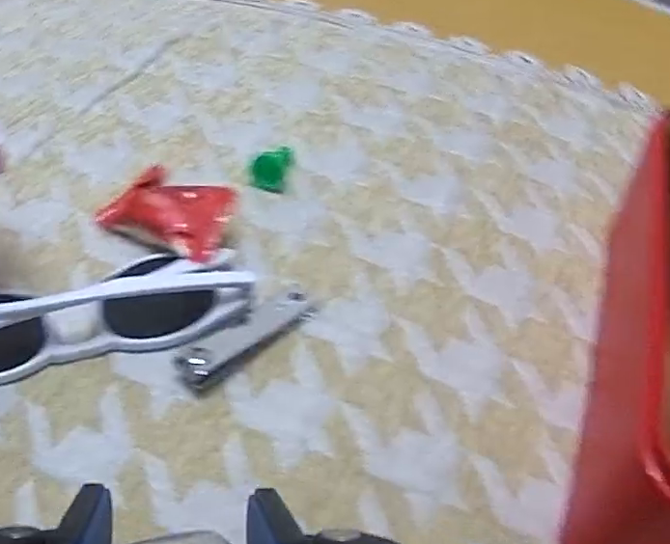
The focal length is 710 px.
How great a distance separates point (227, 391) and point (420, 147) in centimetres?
16.4

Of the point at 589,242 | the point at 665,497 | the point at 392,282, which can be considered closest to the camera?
the point at 665,497

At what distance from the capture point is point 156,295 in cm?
25.1

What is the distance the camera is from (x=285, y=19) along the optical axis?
1.384ft

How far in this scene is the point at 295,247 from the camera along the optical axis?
286 mm

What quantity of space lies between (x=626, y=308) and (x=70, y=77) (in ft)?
0.979

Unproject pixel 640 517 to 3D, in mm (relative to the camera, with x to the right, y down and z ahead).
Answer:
(82, 60, 166)

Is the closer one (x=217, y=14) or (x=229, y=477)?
(x=229, y=477)

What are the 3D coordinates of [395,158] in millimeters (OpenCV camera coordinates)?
(29, -52, 332)

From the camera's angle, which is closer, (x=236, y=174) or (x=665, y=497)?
(x=665, y=497)

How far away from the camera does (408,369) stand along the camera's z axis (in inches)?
9.81

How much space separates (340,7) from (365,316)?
0.834 ft

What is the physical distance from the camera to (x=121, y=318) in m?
0.243

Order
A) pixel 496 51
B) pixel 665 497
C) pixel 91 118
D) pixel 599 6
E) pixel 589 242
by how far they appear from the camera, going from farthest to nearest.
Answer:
pixel 599 6 > pixel 496 51 > pixel 91 118 > pixel 589 242 > pixel 665 497

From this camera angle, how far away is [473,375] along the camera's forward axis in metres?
0.251

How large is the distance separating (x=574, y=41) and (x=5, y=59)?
14.05 inches

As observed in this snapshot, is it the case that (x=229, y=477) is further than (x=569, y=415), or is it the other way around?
(x=569, y=415)

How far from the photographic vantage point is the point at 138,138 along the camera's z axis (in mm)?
329

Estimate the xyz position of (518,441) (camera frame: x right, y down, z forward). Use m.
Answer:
(0.064, 0.055, 0.233)

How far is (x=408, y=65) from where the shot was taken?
15.54 inches

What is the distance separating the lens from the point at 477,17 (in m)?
0.448

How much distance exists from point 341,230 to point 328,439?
3.88 inches

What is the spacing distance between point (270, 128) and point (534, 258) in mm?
137
